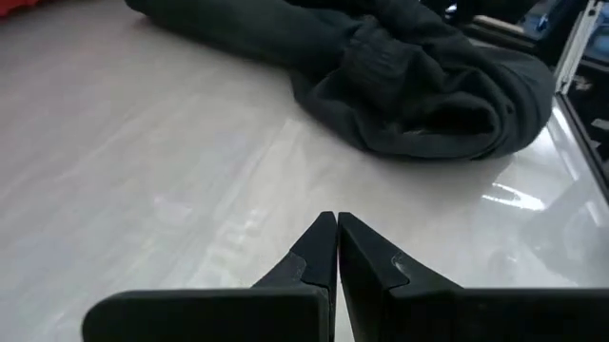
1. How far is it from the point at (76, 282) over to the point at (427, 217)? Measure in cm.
25.1 cm
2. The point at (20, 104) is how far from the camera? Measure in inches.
10.0 in
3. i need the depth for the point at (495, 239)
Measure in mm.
262 mm
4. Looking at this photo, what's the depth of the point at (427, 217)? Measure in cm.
26.2 cm
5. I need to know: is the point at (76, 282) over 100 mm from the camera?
Yes
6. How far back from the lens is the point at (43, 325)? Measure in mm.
157 mm
